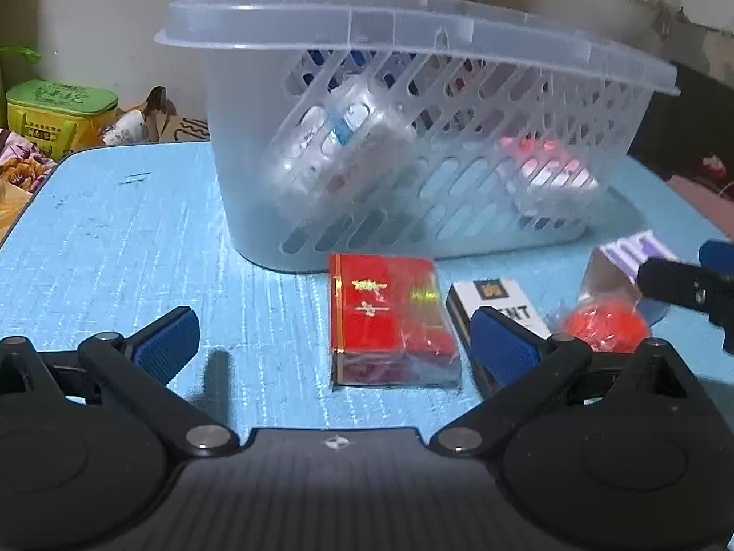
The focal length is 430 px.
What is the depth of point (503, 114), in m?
0.176
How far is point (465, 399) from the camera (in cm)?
15.3
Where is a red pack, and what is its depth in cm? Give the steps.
Pixel: (391, 332)
Edges: (331, 319), (446, 319)
Span in pixels = 446 - 331 = 115 px
Physical span ≈ 4.3 cm
Distance = focal length * physical span / span in pixels = 430 * 4.3 / 115 = 16.1 cm
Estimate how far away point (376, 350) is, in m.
0.145
